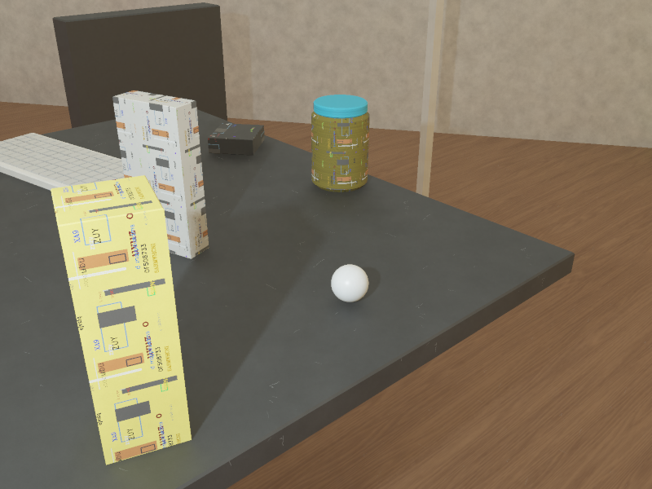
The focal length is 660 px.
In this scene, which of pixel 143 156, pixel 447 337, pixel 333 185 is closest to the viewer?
pixel 447 337

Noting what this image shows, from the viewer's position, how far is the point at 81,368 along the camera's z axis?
602mm

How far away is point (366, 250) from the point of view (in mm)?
810

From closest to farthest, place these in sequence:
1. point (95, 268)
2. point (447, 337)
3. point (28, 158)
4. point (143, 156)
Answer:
point (95, 268), point (447, 337), point (143, 156), point (28, 158)

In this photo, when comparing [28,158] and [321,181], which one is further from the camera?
[28,158]

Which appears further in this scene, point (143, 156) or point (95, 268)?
point (143, 156)

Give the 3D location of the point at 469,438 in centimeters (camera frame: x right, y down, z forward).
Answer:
(31.8, 43.2, 146.8)

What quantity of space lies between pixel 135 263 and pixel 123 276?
12 millimetres

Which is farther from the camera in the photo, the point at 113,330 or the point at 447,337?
the point at 447,337

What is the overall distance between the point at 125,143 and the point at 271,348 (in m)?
0.312

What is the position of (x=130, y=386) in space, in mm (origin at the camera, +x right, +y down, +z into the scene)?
(-141, 103, 477)

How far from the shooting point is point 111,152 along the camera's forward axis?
1129 mm

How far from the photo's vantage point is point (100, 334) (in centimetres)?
44.9

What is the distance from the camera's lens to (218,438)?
523 millimetres

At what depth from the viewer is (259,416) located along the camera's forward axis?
54.7 cm

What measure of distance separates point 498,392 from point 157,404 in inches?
49.80

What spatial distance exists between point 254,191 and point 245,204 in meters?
0.046

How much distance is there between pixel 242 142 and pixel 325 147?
0.721 ft

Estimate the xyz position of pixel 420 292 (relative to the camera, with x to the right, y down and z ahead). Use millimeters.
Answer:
(103, 52, 723)

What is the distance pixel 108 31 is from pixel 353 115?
1336 mm

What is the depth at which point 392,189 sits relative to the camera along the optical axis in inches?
38.81

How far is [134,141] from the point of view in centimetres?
75.7

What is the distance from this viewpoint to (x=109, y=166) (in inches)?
40.17
